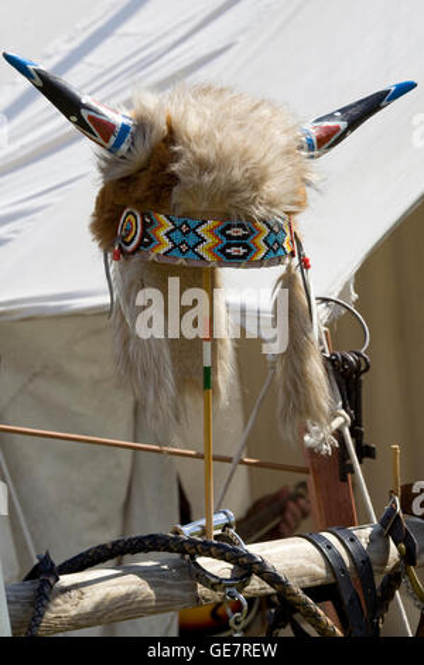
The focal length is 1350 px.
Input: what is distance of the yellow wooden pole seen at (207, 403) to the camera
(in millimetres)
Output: 1416 mm
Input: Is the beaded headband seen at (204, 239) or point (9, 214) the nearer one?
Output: the beaded headband seen at (204, 239)
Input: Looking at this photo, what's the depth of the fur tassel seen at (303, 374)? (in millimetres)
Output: 1515 mm
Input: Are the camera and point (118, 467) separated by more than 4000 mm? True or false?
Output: false
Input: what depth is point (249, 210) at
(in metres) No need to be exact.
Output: 1.40 m
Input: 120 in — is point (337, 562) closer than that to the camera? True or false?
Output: true
